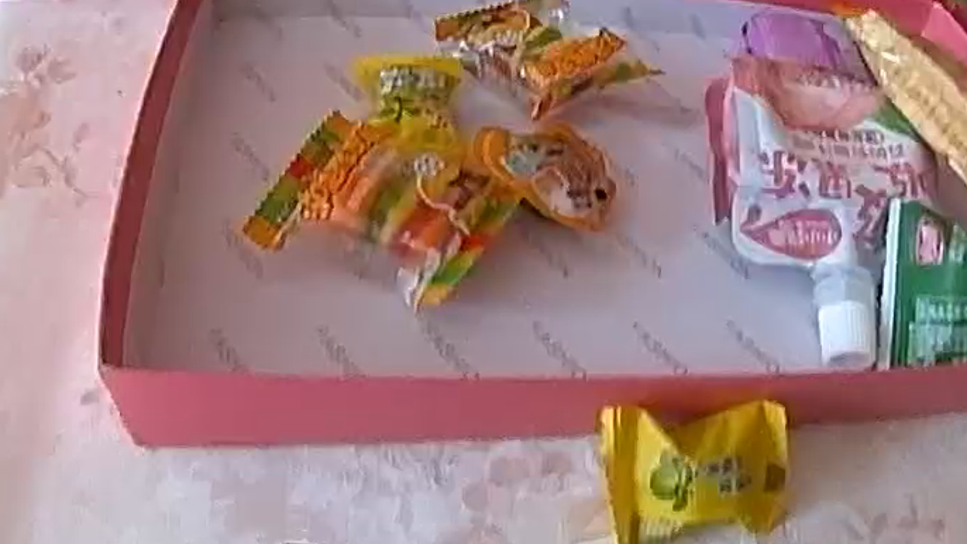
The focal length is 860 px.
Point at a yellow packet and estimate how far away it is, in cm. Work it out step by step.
Position in the image: (692, 475)
Opposite edges: (692, 416), (698, 532)
Span in pixels = sqrt((698 - 692)^2 + (532 - 416)^2) = 116 px
Real span: about 2.5 cm
Distance from the camera = focal length * real span / span in pixels = 860 * 2.5 / 116 = 18.5 cm
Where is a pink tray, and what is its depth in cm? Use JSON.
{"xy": [432, 400], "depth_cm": 17.3}
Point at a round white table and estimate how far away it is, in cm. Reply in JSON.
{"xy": [9, 510], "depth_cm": 16.3}
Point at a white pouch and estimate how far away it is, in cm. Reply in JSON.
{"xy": [819, 186], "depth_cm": 22.1}
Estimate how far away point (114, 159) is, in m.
0.23
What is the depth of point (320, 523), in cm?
17.7
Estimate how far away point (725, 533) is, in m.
0.19
